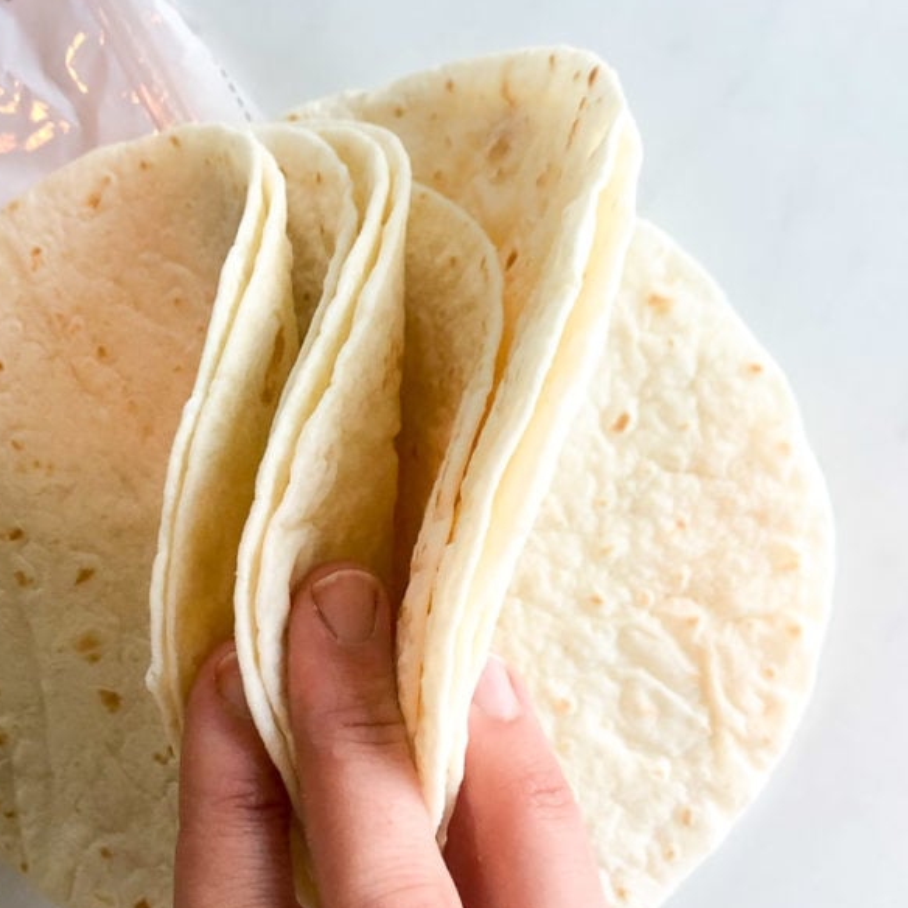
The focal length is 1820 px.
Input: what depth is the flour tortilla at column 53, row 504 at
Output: 13.3in
